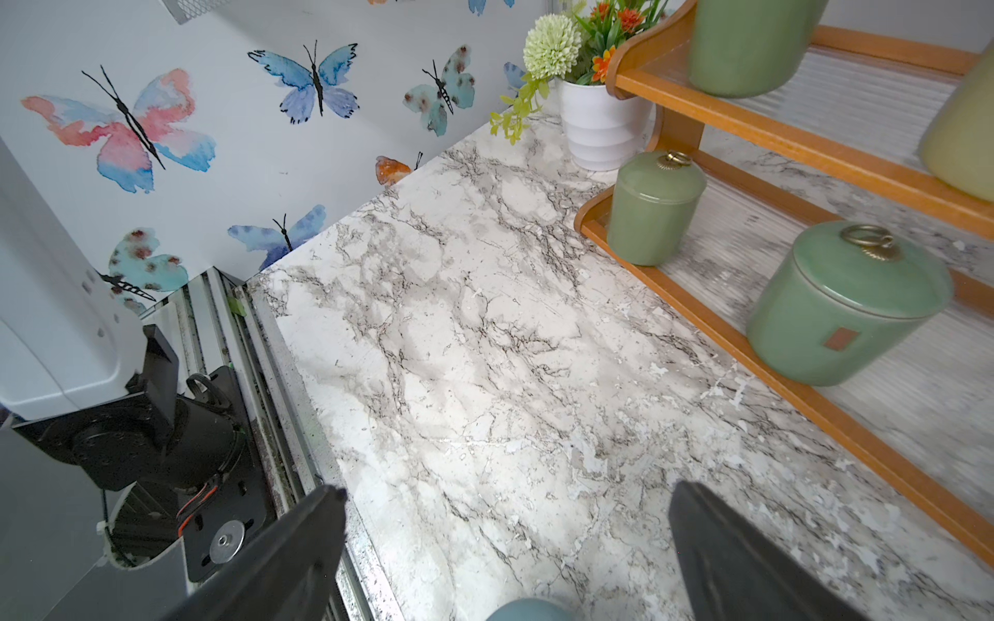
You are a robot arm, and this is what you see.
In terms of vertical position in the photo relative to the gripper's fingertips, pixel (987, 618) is further down.
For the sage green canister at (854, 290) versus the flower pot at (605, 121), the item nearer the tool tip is the sage green canister.
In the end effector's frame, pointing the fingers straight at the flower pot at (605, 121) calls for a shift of 11.4 cm right and 8.8 cm up.
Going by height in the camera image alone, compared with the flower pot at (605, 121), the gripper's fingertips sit lower.
